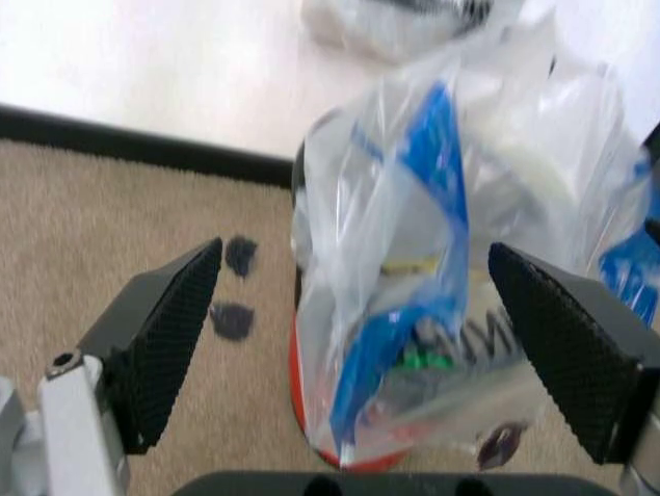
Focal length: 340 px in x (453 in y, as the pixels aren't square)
Query: Depth reading at the surface at (279, 446)? Tell me briefly.
Result: 411 mm.
Query: Which is at a greater distance from the camera, the surface at (330, 30) or the surface at (133, 130)? Tell me briefly.
Result: The surface at (133, 130) lies farther out.
Query: Give me the direct distance from the surface at (218, 445) to the surface at (100, 122). Tell me briefly.
Result: Close to 436 mm.
Query: How far does the camera sit from the surface at (272, 399)? Tell me briefly.
Result: That's 442 mm.
Query: How much farther off is the surface at (100, 122) than the surface at (218, 445)? Tell me briefly.
Result: The gap is 149 mm.
Query: what is distance of the surface at (161, 79) to the camera
Tell me briefly.
Result: The surface at (161, 79) sits about 512 mm away.
Query: Measure the surface at (161, 79) to the surface at (330, 30), straight line. Tell me briefly.
Result: Estimated: 263 mm.
Query: How much distance lies between the surface at (272, 399) and the surface at (279, 446), point to point? Tell me briefly.
Result: They're about 46 mm apart.
